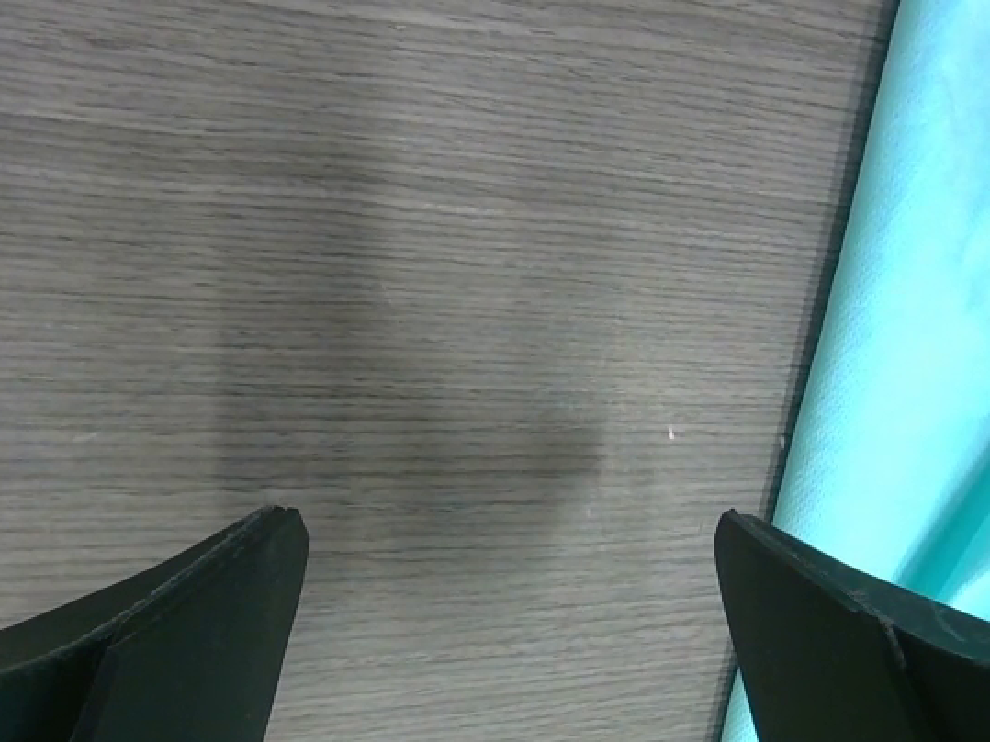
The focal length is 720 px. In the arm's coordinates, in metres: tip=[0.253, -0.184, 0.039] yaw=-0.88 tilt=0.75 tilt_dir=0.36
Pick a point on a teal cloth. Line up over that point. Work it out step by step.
Teal cloth: pixel (950, 469)
Spot straight below the gripper: (477, 502)
Offset right in the picture ≈ 0.136 m
Offset up in the picture ≈ 0.001 m
Picture right, in the arm's axes = (cos(yaw), sin(yaw)) = (cos(-0.88), sin(-0.88)) = (0.637, -0.771)
Picture up, in the arm's axes = (-sin(yaw), cos(yaw)) = (0.771, 0.637)
Move = offset right × picture right + offset up × picture up = 0.136 × (0.637, -0.771) + 0.001 × (0.771, 0.637) = (0.087, -0.104) m
Goal = tip + move = (0.253, -0.184) + (0.087, -0.104) = (0.340, -0.288) m
Distance to move = √(0.087² + (-0.104)²) = 0.136 m
Lined up before the move (within 0.02 m)? 0.136 ≥ 0.02, so no
